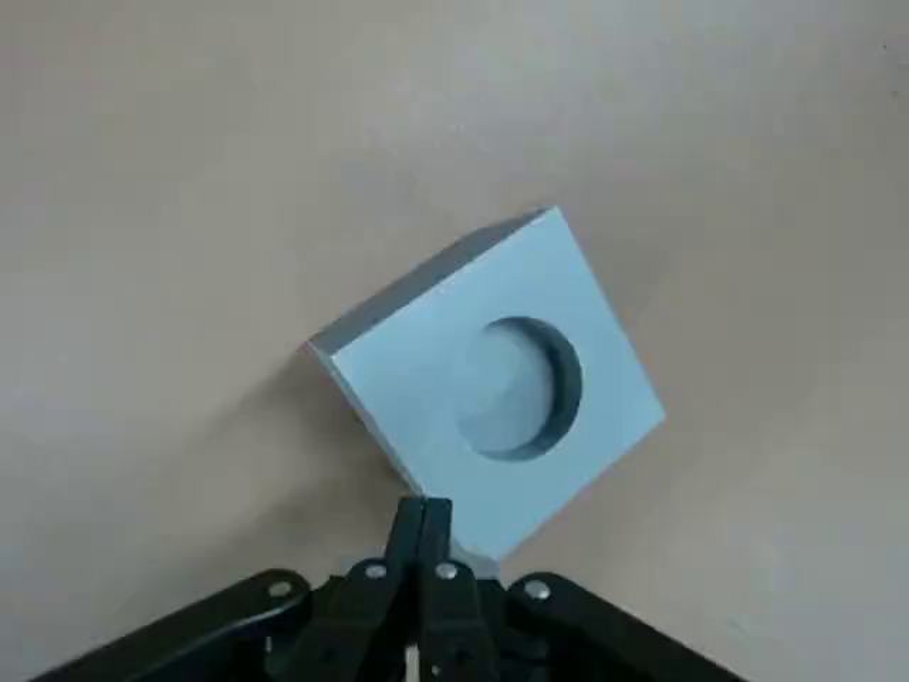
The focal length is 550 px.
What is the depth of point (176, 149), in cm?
21.8
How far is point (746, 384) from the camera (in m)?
0.321
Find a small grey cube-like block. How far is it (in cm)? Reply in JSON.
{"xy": [490, 370], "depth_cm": 19.7}
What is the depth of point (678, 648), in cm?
8.7
